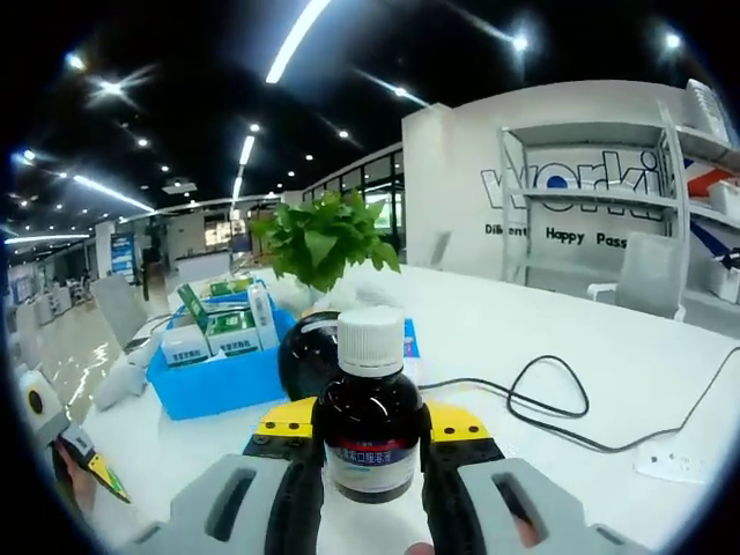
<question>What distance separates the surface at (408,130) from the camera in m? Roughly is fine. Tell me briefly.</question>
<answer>About 2.8 meters from the camera.</answer>
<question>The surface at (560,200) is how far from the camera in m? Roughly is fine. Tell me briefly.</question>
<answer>Estimated at 1.7 meters.</answer>
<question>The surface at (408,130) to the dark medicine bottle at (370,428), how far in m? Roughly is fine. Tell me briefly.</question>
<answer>Around 3.5 meters, point to point.</answer>
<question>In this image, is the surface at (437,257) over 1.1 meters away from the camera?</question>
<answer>Yep.</answer>
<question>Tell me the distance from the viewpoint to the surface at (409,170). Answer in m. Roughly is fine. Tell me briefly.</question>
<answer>It's 3.0 meters away.</answer>
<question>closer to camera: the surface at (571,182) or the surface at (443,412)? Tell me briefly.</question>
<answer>Pretty sure it's the surface at (443,412).</answer>
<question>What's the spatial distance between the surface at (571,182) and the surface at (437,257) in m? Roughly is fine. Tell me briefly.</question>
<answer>About 1.5 meters apart.</answer>
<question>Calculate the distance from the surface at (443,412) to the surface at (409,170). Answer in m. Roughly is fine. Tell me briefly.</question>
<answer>3.3 meters</answer>
